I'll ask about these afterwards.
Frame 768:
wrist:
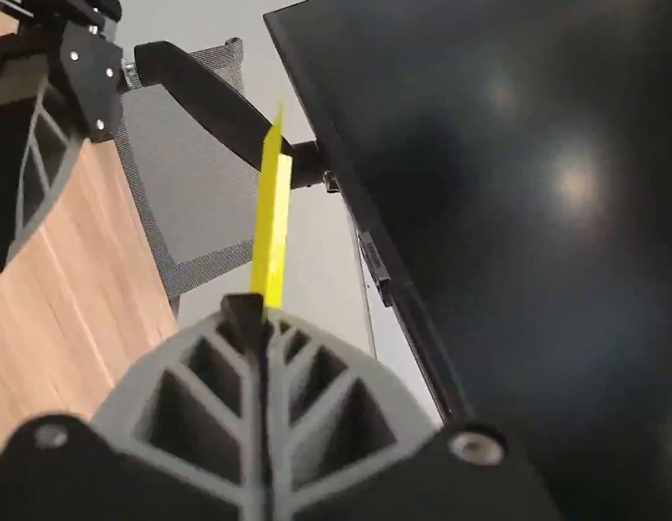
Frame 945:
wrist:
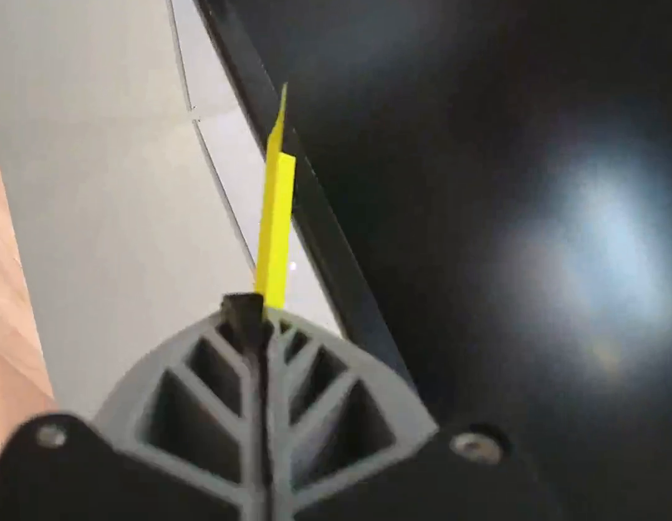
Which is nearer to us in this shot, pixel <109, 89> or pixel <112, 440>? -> Pixel <112, 440>
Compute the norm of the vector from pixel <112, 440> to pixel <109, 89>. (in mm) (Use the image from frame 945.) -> Around 2868mm
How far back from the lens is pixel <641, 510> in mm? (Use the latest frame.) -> Around 228mm
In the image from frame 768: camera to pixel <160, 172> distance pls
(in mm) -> Around 1167mm
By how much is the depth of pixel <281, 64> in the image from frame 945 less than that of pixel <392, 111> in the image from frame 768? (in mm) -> 247mm
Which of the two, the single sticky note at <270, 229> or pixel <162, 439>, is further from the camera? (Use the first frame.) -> The single sticky note at <270, 229>
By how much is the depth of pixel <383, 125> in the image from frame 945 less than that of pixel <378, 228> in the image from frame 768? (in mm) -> 163mm
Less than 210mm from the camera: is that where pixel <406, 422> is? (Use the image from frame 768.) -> Yes
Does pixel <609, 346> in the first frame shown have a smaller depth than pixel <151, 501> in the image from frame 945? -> No
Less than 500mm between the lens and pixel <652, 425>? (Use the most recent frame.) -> Yes
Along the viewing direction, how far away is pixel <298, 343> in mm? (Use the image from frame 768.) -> Around 109mm
